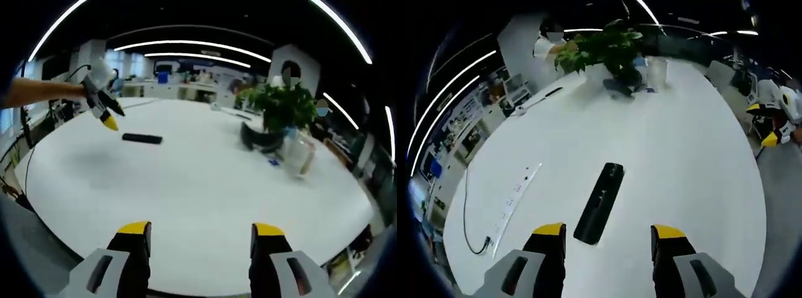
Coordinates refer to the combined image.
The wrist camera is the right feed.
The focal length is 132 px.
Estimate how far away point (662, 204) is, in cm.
20.1
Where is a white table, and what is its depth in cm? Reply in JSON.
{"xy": [672, 154], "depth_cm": 26.2}
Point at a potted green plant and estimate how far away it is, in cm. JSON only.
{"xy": [607, 46], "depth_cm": 36.8}
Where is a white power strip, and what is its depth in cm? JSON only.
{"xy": [515, 198], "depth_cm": 24.8}
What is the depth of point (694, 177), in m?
0.22
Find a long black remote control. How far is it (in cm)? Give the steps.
Position in the image: (599, 202)
Endpoints: (589, 197), (611, 208)
Size in the image = √((611 - 589)² + (208 - 197)²) = 25 px
Real size ≈ 4.2 cm
Depth = focal length × real size / size in the image = 132 × 4.2 / 25 = 22.2 cm
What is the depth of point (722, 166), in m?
0.22
